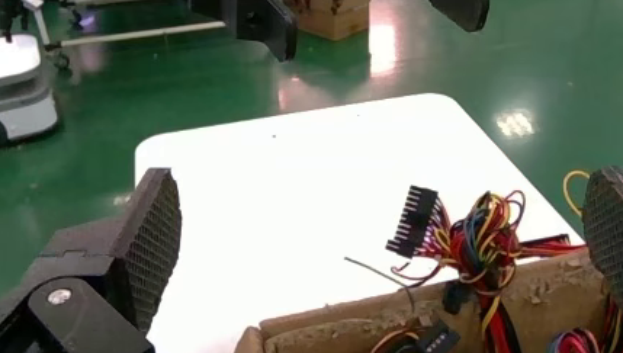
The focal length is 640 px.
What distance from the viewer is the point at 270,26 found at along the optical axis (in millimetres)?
344

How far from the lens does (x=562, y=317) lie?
1.546 feet

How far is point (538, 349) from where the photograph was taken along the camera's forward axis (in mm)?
474

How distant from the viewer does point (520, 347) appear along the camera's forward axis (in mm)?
470

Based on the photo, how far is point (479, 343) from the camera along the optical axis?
1.468 ft

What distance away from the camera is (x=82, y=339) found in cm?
9.2

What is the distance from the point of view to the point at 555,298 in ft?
1.52

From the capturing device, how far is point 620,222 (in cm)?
12.9
